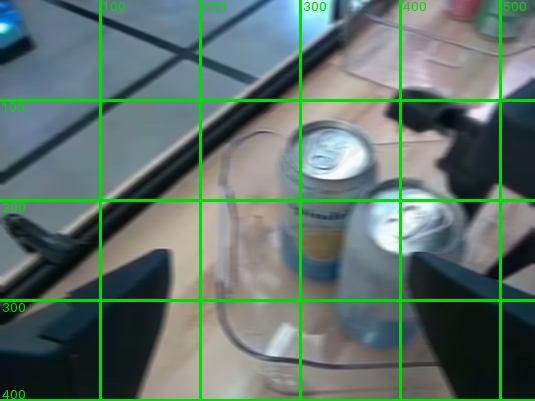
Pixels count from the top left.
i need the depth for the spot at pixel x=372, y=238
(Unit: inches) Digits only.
8.1

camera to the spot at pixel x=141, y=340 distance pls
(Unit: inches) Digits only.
3.4

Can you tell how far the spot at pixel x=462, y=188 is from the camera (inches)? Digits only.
9.0

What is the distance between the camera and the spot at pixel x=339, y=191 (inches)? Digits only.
9.3

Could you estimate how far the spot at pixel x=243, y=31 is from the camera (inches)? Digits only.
98.9

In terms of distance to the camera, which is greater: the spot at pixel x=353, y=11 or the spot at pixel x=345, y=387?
spot at pixel x=353, y=11

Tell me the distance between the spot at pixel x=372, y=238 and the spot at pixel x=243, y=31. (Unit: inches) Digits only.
101.3

